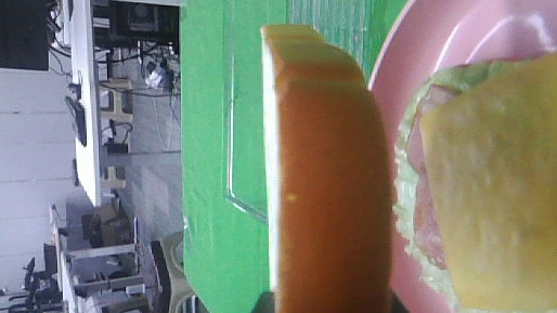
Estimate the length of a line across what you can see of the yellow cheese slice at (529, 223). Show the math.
True span ≈ 8.5 cm
Endpoints: (498, 76), (548, 308)
Span in the image = √((548 - 498)² + (308 - 76)²) = 237 px
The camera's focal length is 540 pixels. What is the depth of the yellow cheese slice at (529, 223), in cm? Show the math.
Depth = focal length × true span / span in the image = 540 × 8.5 / 237 = 19.4 cm
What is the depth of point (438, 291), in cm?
25.7
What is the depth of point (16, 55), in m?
2.36
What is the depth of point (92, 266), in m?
4.61
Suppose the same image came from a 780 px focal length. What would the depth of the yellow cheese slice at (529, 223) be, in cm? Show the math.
Depth = focal length × true span / span in the image = 780 × 8.5 / 237 = 28.0 cm
